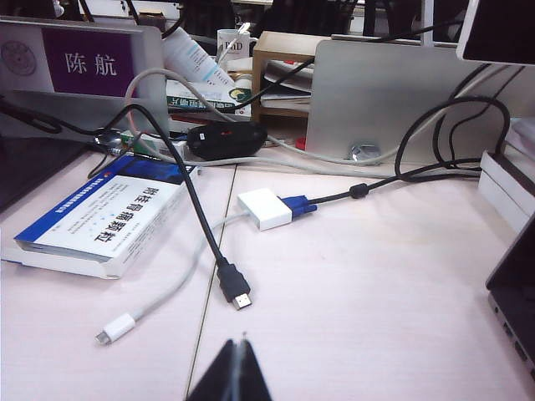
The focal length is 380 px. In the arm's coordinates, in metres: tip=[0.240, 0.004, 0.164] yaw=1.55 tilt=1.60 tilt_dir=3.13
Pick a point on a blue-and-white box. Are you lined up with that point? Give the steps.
Blue-and-white box: at (104, 212)
Where the gripper would land if it went straight down: below the image
Error right in the image: about -0.148 m
Error up in the image: about 0.241 m
Image right, in the arm's axes = (cos(yaw), sin(yaw)) = (cos(1.55), sin(1.55)) = (0.021, 1.000)
Image up, in the arm's axes = (-sin(yaw), cos(yaw)) = (-1.000, 0.021)
Move = error right * image right + error up * image up = -0.148 * (0.021, 1.000) + 0.241 * (-1.000, 0.021) = (-0.244, -0.143) m
Target = tip + move = (0.240, 0.004) + (-0.244, -0.143) = (-0.004, -0.139) m
Length of the move = sqrt((-0.244)^2 + (-0.143)^2) = 0.283 m
Lined up (within 0.02 m)? 0.283 >= 0.02, so no
